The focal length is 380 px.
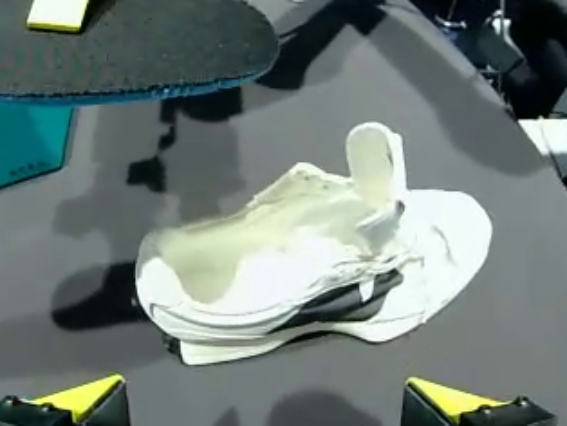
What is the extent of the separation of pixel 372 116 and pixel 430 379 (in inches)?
12.17

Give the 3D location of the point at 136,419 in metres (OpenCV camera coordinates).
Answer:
(-0.117, 0.160, 0.253)

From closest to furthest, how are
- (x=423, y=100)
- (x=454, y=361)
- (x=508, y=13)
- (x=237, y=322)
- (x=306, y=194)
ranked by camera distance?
(x=237, y=322), (x=306, y=194), (x=454, y=361), (x=423, y=100), (x=508, y=13)

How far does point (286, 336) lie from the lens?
11.34 inches

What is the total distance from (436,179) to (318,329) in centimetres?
21.8

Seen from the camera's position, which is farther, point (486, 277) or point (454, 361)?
point (486, 277)

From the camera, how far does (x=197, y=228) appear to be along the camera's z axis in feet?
0.82

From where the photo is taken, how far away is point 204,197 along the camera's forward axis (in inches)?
14.72

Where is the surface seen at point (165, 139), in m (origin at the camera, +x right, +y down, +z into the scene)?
(-0.135, -0.085, 0.419)

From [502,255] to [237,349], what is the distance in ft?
0.91

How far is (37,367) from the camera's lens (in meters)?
0.27

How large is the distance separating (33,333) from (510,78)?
6.256 feet

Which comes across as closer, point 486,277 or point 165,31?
point 165,31

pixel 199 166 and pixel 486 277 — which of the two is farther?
pixel 199 166

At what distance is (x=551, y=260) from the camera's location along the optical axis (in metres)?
0.34

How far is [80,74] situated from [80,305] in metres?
0.26

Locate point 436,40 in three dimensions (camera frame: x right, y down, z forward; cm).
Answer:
(26.2, -30.5, 58.0)

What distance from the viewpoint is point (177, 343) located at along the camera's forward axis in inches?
11.40

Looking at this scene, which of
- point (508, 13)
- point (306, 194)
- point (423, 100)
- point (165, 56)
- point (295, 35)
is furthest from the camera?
point (508, 13)

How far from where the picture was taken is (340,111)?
45.3 cm

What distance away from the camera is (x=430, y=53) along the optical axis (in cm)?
55.2

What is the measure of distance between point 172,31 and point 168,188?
0.858 feet

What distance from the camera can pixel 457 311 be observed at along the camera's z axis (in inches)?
12.27
